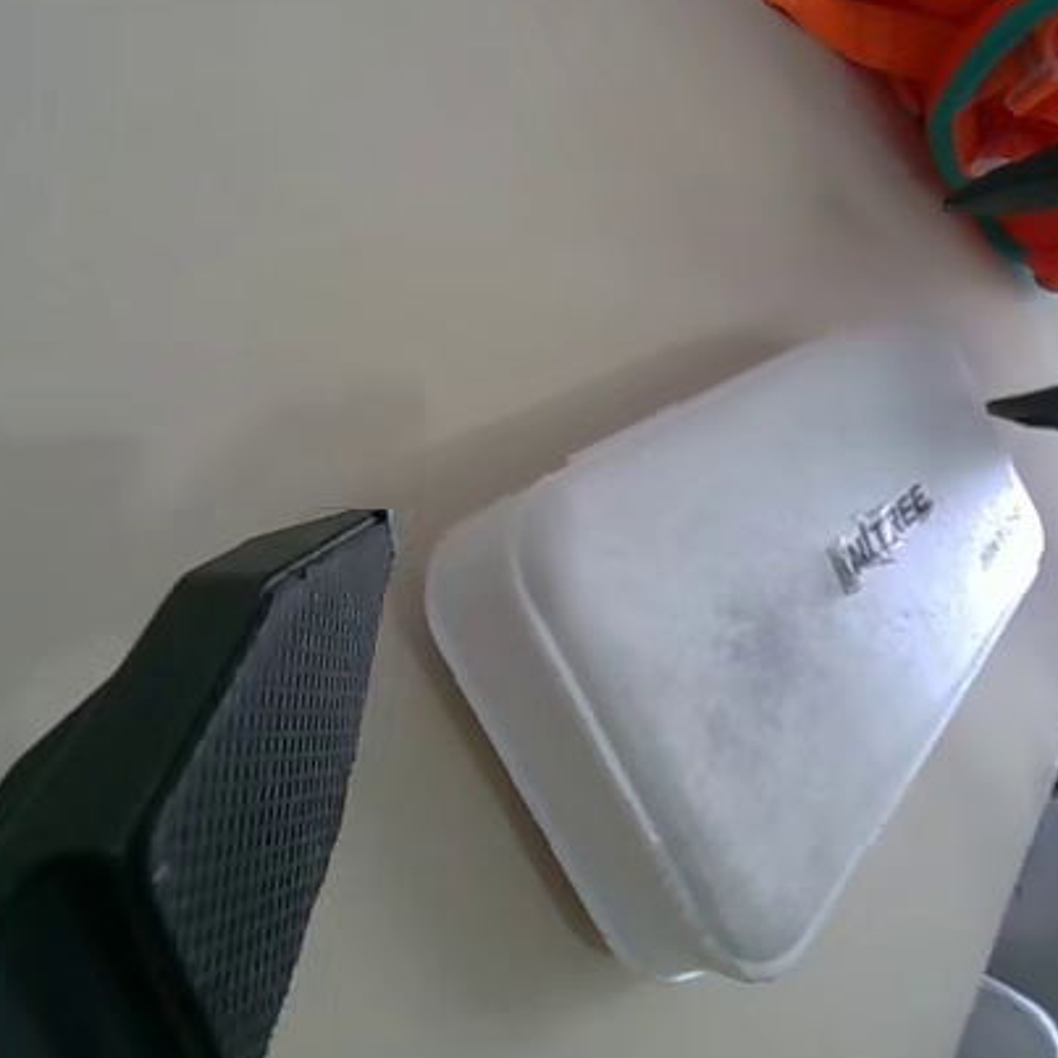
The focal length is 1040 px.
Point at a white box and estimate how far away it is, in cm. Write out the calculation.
Location: (715, 639)
Edge pixels: (651, 419), (881, 825)
Span in the image = √((881 − 651)² + (825 − 419)²) = 467 px
Actual span ≈ 8.6 cm
Distance = focal length × actual span / span in the image = 1040 × 8.6 / 467 = 19.2 cm
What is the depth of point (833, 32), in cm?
42.5
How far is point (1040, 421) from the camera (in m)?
0.350
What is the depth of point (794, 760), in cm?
17.8
